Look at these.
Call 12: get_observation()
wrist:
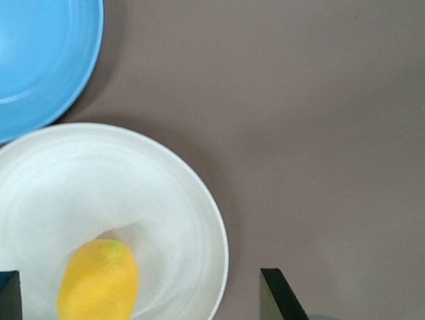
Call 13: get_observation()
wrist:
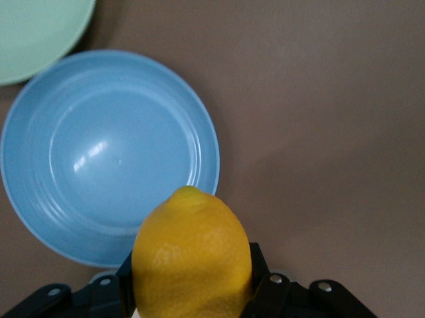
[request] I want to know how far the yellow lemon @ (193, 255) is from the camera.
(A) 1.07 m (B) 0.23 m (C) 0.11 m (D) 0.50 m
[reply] C
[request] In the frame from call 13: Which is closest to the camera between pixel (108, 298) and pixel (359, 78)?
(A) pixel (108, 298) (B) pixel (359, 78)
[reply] A
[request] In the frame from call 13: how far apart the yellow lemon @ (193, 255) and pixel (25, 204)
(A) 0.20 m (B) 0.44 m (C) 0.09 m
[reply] A
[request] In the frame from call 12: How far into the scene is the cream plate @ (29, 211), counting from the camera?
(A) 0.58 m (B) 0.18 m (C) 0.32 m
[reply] C
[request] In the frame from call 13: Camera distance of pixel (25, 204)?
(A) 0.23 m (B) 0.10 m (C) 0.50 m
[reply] A
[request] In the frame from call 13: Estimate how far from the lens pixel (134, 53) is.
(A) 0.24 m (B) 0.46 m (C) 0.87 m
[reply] A
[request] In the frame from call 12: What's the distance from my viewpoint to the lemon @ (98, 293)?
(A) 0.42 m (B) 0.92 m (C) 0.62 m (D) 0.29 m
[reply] D
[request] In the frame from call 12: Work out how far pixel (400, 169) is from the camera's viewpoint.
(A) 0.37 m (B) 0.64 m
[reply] A
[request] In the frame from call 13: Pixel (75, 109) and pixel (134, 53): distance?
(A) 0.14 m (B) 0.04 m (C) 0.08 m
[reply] C
